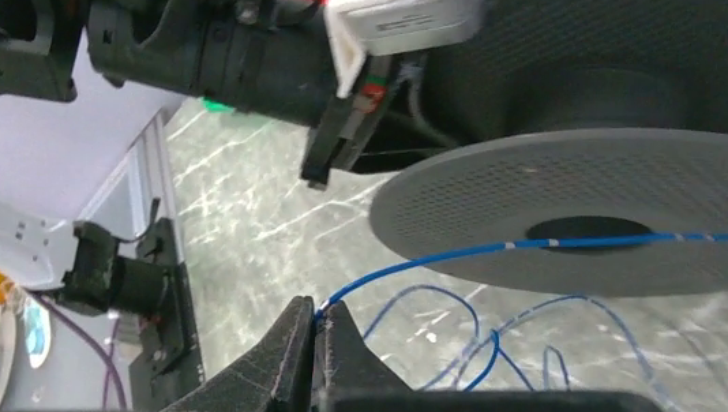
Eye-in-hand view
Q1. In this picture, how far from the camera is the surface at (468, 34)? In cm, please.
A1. 19.9

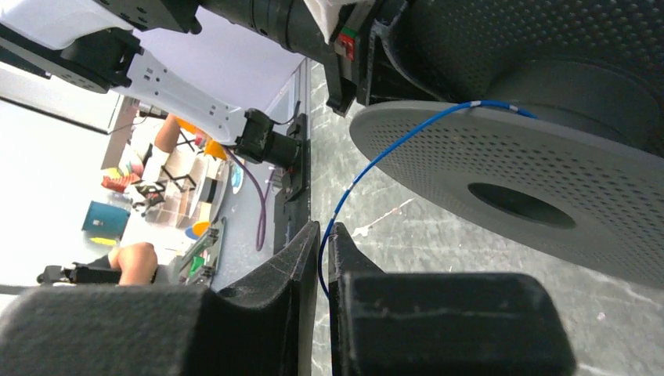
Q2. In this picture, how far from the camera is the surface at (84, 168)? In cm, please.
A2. 292.6

